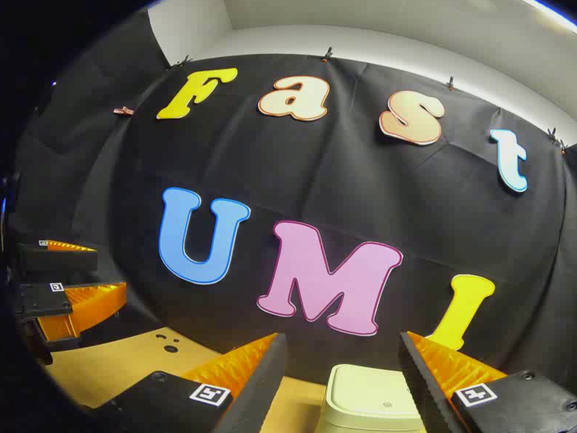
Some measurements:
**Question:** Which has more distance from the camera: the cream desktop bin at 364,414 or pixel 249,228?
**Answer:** pixel 249,228

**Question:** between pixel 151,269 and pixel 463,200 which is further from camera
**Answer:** pixel 151,269

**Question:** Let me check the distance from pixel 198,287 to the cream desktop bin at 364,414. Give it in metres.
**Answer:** 0.61

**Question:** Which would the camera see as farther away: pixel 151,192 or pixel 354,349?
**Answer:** pixel 151,192

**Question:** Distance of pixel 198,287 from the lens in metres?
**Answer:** 0.67

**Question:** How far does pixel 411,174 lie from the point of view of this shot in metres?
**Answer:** 0.57

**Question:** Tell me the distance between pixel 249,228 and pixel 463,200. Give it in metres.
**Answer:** 0.61

